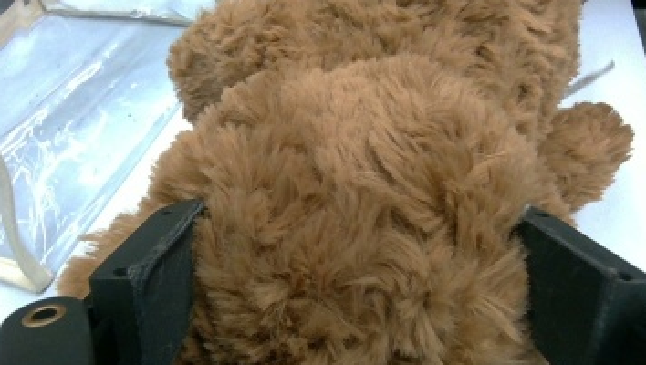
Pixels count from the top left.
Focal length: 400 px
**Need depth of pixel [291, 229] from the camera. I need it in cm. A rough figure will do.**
Roughly 8cm.

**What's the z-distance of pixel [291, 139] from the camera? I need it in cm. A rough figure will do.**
About 9cm from the camera.

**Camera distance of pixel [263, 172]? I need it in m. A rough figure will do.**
Approximately 0.09m.

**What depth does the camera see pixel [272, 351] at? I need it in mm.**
Its depth is about 77mm.

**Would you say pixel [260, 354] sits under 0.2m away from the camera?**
Yes.

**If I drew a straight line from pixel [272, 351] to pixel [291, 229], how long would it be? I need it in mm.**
They're about 25mm apart.

